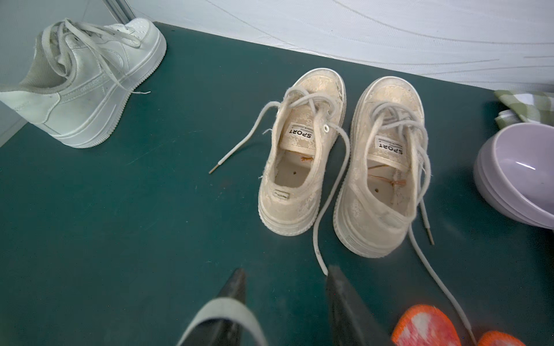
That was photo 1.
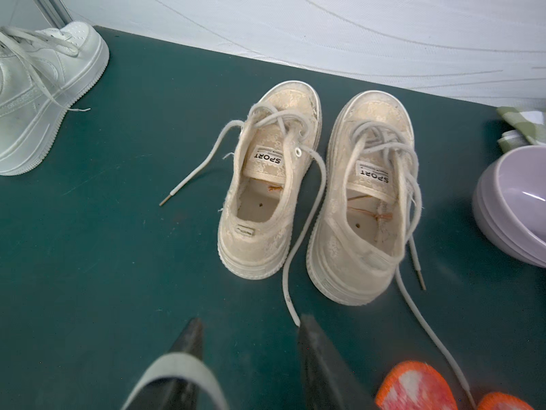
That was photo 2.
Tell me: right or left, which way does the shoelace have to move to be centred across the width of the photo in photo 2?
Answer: right
